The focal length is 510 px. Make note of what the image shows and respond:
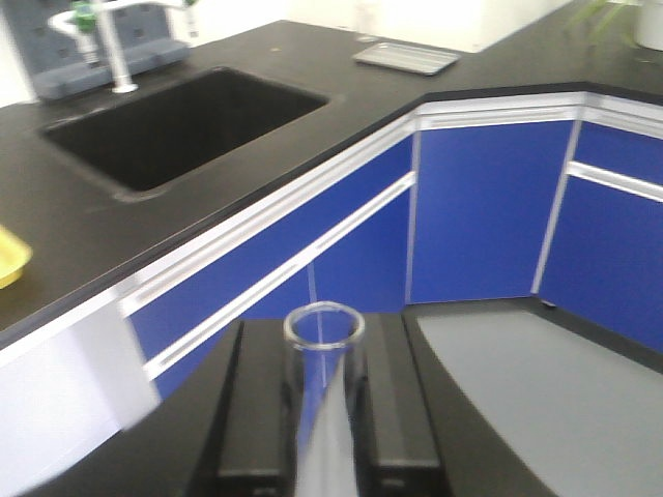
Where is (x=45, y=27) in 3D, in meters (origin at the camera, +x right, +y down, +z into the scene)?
(-0.624, -0.452, 1.165)

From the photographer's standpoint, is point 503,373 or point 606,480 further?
point 503,373

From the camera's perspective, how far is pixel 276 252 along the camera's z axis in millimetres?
973

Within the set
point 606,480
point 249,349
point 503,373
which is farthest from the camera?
point 503,373

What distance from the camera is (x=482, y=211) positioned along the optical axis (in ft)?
4.48

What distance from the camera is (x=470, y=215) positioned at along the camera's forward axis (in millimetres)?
1373

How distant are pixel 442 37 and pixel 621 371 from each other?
103.4 cm

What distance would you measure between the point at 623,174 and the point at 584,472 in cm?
70.8

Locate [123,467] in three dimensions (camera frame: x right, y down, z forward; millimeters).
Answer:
(-27, 33, 69)

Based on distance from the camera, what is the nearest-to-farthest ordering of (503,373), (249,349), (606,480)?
1. (249,349)
2. (606,480)
3. (503,373)

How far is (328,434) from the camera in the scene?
0.335ft

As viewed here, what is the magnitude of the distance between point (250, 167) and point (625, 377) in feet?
3.93

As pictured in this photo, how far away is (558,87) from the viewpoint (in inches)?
45.18

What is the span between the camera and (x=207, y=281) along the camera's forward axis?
860 millimetres

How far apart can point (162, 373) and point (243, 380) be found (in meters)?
0.82

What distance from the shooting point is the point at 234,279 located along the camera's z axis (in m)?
0.91

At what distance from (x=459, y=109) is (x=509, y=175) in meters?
0.24

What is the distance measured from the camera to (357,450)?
0.301ft

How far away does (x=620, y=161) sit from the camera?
1205mm

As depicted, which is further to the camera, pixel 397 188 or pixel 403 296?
pixel 403 296

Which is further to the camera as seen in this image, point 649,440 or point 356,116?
point 649,440

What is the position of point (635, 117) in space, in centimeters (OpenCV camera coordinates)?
(69.2, -24.0, 113.1)

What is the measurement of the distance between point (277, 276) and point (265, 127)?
0.49 meters
